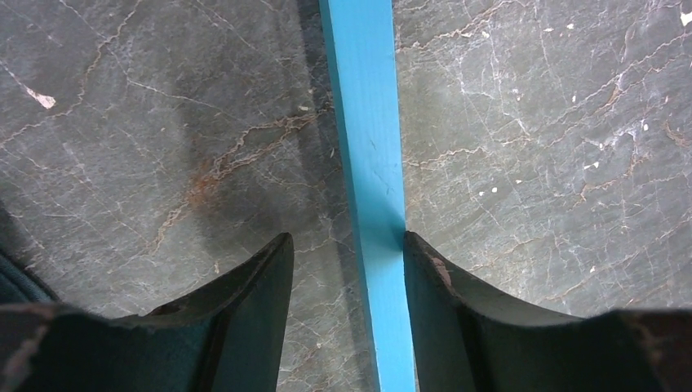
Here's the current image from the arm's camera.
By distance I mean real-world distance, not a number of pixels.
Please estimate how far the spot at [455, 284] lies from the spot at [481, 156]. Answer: 9.3 cm
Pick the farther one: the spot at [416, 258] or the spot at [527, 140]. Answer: the spot at [527, 140]
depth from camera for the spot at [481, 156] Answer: 16.6 cm
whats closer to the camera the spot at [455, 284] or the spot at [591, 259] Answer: the spot at [455, 284]
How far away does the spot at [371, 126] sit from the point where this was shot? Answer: 12.4 cm
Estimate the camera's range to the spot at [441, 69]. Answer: 14.4 cm
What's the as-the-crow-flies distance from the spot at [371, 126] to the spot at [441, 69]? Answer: 4.6 cm
